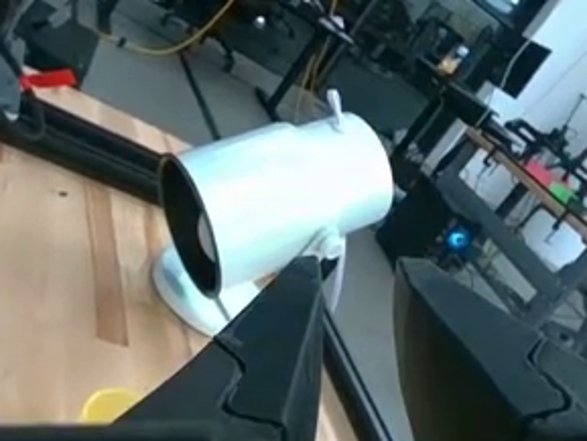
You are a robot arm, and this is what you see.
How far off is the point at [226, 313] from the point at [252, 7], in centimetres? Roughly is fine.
381 centimetres.
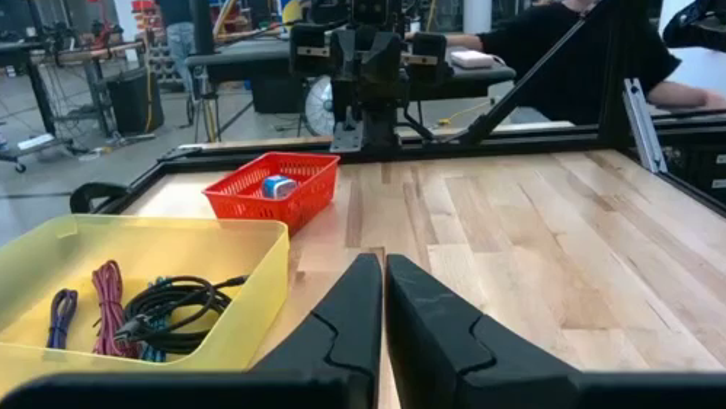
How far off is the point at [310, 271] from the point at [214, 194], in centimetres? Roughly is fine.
14 centimetres.
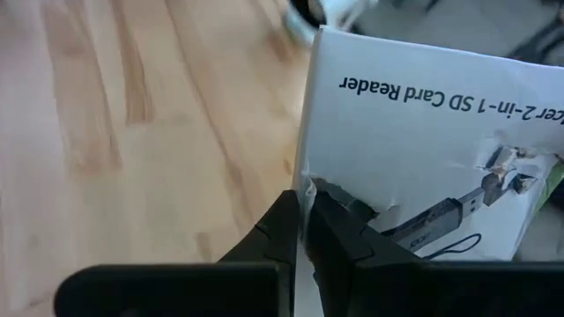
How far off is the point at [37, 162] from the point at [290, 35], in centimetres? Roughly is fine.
39 centimetres.
